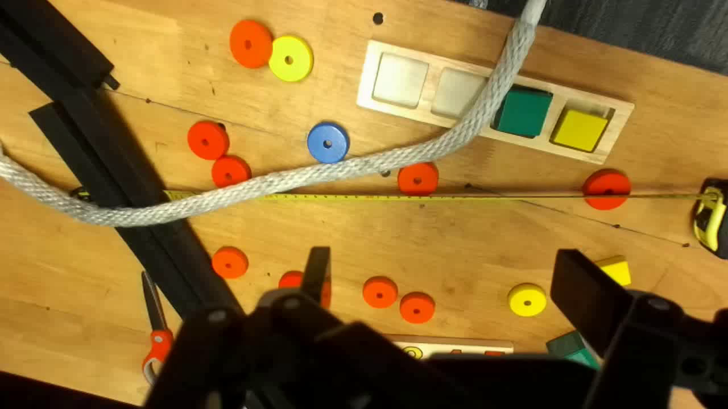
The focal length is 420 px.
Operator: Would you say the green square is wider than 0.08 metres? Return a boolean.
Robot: False
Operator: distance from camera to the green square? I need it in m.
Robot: About 0.326 metres
